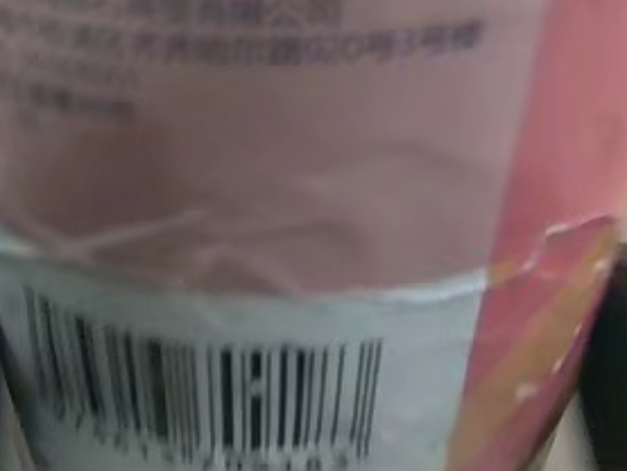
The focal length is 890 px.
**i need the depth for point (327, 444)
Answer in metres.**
0.067

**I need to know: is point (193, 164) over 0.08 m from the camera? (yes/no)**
No

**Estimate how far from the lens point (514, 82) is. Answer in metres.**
0.056

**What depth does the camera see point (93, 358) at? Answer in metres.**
0.065

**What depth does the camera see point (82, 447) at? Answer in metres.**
0.072

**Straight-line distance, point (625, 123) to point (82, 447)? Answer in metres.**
0.049

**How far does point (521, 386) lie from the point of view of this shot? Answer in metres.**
0.073

